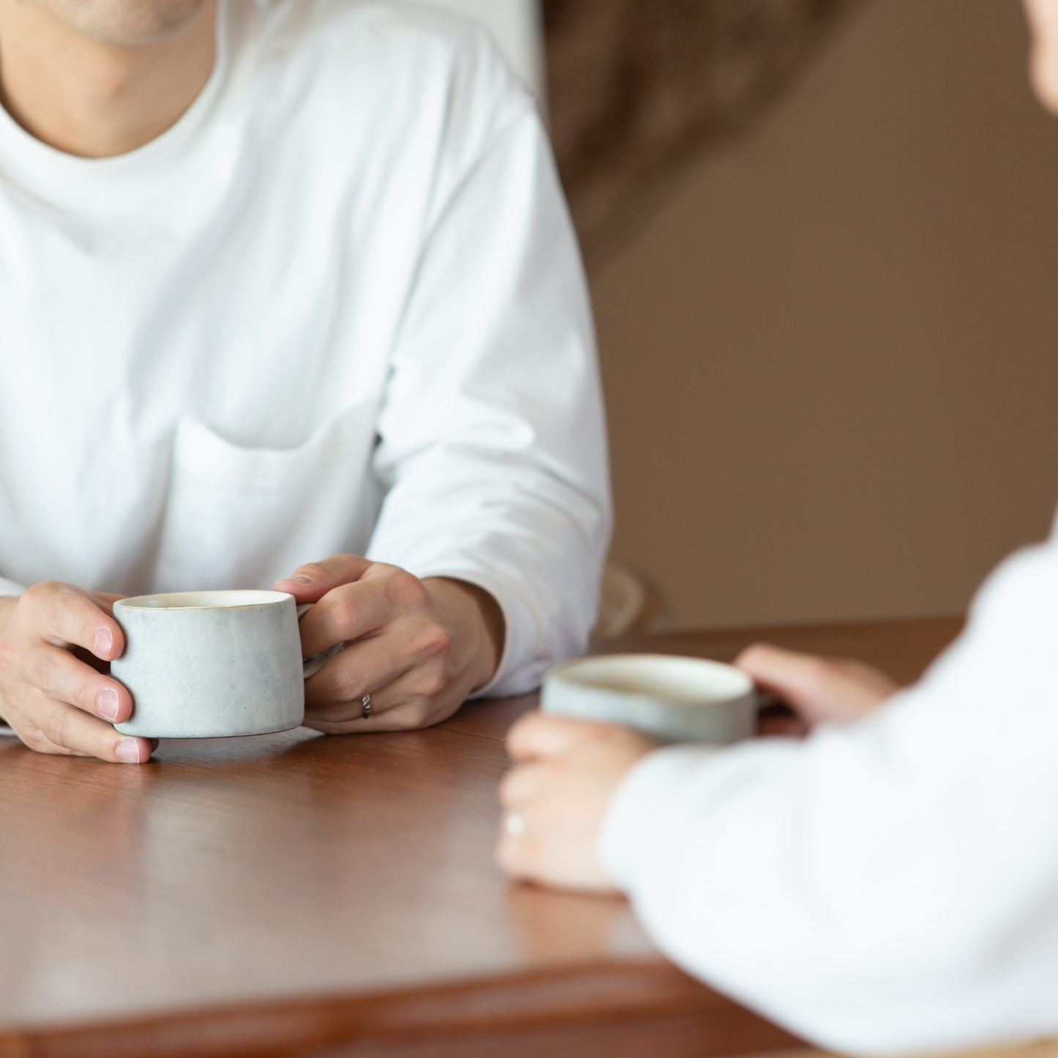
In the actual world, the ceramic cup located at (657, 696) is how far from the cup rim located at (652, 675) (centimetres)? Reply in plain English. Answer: A straight line from the ceramic cup located at (657, 696) to the cup rim located at (652, 675) would be 4.8 centimetres long.
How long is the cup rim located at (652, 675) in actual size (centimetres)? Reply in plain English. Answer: Measured along its longest side, the cup rim located at (652, 675) is about 9.3 centimetres.
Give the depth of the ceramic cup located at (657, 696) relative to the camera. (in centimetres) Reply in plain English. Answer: The ceramic cup located at (657, 696) lies at roughly 92.7 centimetres from the camera.
